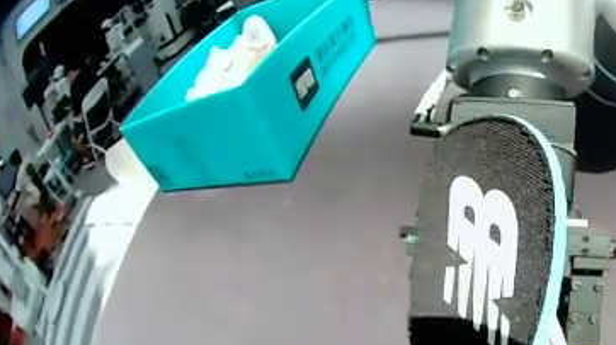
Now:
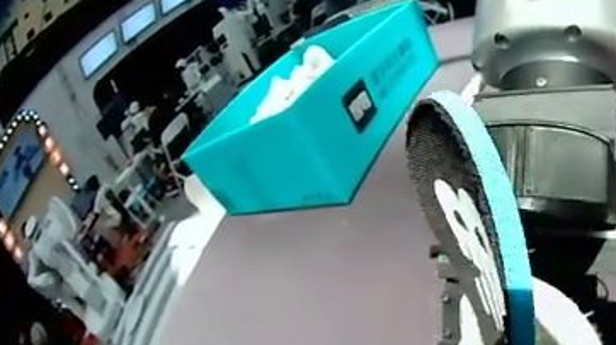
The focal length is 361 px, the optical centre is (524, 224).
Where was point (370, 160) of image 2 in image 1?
[310, 137]
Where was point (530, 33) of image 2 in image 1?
[509, 50]
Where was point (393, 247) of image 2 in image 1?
[341, 226]
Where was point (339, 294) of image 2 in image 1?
[290, 274]
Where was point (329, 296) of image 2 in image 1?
[280, 276]
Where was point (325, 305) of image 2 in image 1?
[277, 284]
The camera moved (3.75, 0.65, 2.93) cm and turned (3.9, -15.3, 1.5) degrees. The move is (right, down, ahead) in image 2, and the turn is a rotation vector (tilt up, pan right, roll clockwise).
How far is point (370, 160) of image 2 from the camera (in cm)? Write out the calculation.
Same point in image 1: (310, 137)
Lens distortion: too large to triangulate
Depth ≈ 42.8 cm
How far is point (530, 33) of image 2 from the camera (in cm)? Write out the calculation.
Same point in image 1: (509, 50)
Lens distortion: too large to triangulate
Depth ≈ 15.0 cm
